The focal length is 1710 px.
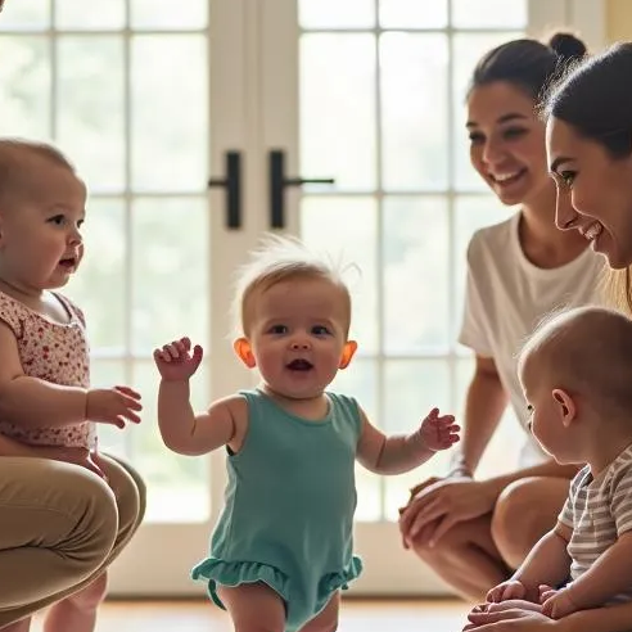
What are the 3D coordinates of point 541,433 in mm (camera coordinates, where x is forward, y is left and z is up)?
(2232, -292, -153)

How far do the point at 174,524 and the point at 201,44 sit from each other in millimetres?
1325

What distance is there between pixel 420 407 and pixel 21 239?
242 cm

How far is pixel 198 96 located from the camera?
473cm

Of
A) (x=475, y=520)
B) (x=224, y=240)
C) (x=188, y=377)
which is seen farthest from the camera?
(x=224, y=240)

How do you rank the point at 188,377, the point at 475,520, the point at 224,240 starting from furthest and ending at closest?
the point at 224,240
the point at 475,520
the point at 188,377

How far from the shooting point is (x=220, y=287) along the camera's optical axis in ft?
15.3

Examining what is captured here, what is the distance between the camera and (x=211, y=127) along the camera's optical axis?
4.70 m

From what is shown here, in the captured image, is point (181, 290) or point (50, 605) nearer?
point (50, 605)

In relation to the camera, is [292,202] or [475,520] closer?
[475,520]

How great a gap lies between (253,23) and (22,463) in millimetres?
2714

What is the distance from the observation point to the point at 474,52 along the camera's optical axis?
15.7ft

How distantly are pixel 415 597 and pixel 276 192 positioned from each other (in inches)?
46.0

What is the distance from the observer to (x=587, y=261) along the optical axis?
9.86 feet

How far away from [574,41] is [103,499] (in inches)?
53.2

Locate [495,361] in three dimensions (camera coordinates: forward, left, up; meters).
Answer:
(3.22, -0.33, -0.09)

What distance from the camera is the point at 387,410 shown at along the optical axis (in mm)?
4769

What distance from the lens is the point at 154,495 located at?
15.7 ft

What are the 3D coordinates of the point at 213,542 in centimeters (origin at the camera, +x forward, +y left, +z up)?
(249, 15, -33)

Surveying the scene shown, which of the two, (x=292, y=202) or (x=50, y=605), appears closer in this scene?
(x=50, y=605)

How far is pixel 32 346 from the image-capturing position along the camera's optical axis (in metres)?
2.47

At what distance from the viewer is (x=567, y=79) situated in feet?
7.56

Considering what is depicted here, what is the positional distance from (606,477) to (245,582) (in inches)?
21.5
